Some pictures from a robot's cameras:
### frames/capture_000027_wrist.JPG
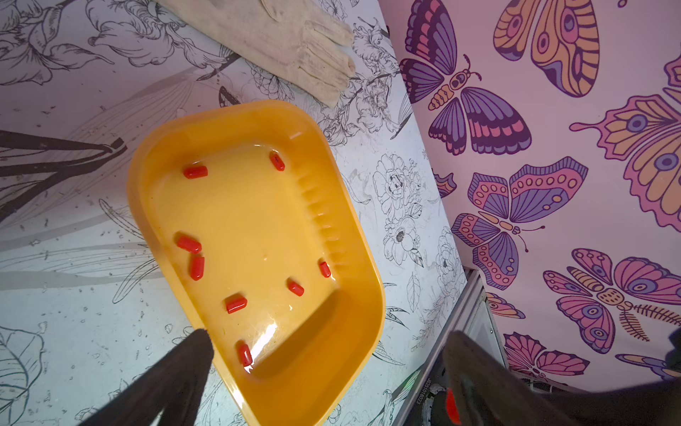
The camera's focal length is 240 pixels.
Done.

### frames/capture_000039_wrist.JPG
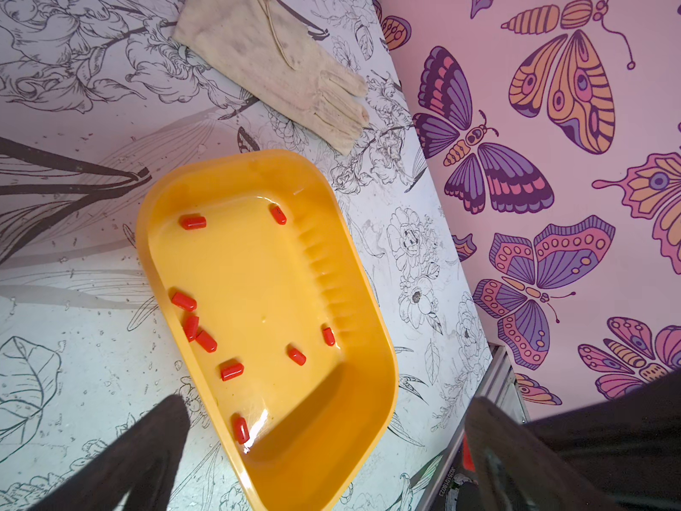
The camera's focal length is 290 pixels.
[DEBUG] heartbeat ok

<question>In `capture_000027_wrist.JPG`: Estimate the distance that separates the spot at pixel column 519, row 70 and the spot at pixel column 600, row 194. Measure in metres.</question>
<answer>0.228 m</answer>
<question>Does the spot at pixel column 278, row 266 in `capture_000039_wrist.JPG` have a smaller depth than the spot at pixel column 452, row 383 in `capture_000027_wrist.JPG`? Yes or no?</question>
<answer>no</answer>
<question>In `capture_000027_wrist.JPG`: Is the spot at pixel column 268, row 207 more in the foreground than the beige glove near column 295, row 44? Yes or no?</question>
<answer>yes</answer>
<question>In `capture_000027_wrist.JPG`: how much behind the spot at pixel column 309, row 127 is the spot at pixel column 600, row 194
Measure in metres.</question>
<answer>0.155 m</answer>
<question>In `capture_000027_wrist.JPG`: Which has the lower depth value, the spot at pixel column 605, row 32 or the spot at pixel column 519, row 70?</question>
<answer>the spot at pixel column 605, row 32</answer>
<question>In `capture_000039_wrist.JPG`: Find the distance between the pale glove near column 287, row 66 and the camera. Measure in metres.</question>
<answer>0.340 m</answer>
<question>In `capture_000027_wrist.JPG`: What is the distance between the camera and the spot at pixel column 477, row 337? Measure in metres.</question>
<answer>0.529 m</answer>
